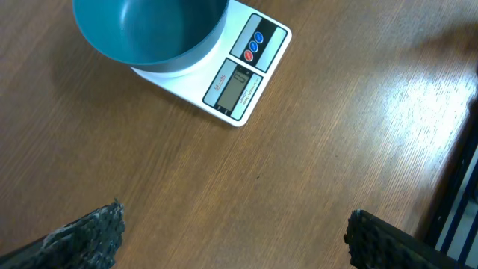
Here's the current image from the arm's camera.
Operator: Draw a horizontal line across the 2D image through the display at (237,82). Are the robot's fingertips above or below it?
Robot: below
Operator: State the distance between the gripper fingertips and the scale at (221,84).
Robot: 24.2 cm
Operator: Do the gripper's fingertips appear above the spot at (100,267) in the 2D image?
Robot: yes
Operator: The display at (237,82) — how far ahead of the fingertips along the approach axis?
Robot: 24.4 cm
